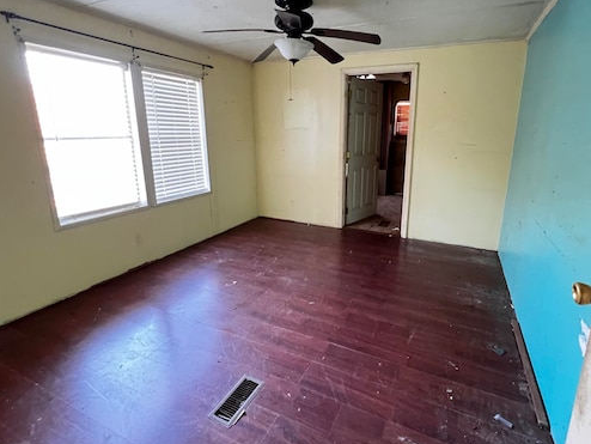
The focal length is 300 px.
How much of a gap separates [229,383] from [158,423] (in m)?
0.35

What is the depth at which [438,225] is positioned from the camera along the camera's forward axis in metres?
3.64

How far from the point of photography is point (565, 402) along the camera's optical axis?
1230mm

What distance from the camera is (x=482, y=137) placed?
3.12 meters

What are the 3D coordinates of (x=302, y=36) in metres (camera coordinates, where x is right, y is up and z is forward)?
(0.06, 1.37, 2.13)

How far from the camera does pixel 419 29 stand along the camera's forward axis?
8.49ft

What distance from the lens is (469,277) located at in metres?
2.82

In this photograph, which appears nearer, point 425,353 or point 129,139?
point 425,353

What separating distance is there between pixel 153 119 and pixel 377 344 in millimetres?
2918

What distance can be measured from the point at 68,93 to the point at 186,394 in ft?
7.91

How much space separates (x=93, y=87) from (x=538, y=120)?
3.55 m

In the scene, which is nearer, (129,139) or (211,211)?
(129,139)

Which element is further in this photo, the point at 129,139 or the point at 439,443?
the point at 129,139

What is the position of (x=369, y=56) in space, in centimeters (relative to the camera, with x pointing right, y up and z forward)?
(91, 202, 348)

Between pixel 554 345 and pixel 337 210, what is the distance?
9.91ft

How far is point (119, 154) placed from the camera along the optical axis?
2943 mm

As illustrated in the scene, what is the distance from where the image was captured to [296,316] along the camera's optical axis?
7.66ft

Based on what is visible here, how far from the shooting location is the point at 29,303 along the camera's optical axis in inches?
99.2

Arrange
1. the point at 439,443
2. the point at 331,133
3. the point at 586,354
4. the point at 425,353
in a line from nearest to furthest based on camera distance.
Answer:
the point at 586,354
the point at 439,443
the point at 425,353
the point at 331,133

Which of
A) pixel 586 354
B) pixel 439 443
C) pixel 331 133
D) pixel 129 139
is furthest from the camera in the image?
pixel 331 133

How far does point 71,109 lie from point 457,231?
13.2 feet

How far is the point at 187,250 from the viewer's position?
12.0 ft

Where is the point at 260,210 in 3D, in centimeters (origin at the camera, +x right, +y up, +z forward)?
(-53, 22, 492)
